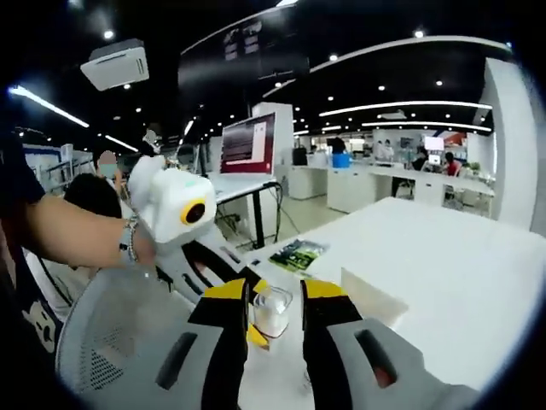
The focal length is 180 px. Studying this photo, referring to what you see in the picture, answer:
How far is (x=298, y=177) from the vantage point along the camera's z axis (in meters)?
3.814

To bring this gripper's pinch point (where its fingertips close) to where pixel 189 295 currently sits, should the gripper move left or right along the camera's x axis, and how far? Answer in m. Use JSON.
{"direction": "left", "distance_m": 0.086}

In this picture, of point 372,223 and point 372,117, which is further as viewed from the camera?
point 372,117

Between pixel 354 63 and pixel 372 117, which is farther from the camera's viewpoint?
pixel 372 117

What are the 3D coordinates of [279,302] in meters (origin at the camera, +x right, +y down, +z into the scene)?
(0.004, 0.077, 0.122)

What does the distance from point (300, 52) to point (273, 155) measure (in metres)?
0.382

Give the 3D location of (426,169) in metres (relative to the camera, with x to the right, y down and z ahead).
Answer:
(3.148, -0.663, 2.727)

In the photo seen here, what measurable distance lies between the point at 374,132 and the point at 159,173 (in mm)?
6358

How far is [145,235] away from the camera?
0.153 meters

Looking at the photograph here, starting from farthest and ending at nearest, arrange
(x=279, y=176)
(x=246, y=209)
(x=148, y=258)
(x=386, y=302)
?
1. (x=279, y=176)
2. (x=246, y=209)
3. (x=148, y=258)
4. (x=386, y=302)

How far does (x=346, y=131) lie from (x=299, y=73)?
5.568 metres

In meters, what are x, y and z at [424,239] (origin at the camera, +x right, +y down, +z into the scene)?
(0.506, 0.129, 0.444)

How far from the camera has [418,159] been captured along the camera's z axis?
285.6 cm

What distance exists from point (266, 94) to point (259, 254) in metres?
4.721

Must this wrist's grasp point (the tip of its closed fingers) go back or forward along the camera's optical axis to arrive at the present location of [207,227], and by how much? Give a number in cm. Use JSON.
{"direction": "forward", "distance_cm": 6.2}

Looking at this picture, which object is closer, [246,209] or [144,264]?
[144,264]

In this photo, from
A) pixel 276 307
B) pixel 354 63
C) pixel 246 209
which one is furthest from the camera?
pixel 354 63

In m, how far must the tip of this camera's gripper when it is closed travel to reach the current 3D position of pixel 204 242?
0.104

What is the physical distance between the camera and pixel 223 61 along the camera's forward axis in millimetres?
533

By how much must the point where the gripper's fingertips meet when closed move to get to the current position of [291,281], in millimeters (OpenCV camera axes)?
(26, 124, 249)

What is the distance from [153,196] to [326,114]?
19.221ft

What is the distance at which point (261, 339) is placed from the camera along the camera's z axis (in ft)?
0.415

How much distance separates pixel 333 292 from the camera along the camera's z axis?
85mm

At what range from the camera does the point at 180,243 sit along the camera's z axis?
0.157 metres

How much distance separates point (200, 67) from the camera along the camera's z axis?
57.7 cm

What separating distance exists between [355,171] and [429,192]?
1300 millimetres

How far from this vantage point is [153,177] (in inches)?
5.04
